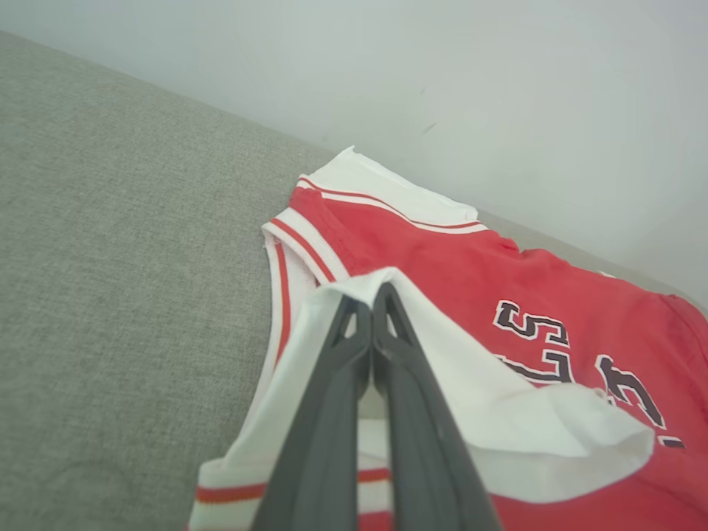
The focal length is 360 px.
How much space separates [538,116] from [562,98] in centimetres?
3.2

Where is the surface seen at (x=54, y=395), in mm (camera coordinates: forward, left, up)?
(107, 95, -41)

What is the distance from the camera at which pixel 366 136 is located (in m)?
0.46

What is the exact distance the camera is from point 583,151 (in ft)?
1.59

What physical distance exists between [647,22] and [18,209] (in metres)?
0.57

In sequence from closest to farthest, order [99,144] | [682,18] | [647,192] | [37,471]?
[37,471]
[99,144]
[682,18]
[647,192]

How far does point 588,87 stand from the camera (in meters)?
0.43

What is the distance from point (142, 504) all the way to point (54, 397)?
4.4 cm

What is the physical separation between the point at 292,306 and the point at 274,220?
0.06m

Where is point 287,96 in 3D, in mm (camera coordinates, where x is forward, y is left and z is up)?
(420, 77, 198)

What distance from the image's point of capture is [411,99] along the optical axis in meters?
0.43

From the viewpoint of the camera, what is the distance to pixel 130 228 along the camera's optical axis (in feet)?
0.52

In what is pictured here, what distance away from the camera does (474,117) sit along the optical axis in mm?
448

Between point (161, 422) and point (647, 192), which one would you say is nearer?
point (161, 422)

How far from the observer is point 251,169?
9.15 inches

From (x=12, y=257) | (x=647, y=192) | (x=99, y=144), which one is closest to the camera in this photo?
(x=12, y=257)

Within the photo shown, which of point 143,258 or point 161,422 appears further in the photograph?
point 143,258

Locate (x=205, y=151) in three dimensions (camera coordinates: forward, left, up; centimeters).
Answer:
(22.4, 9.3, 7.2)

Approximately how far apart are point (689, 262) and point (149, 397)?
0.90 m

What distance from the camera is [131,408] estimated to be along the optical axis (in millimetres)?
114

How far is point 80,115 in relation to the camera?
19.6 cm

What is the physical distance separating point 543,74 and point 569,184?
180mm

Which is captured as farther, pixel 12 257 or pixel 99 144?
pixel 99 144
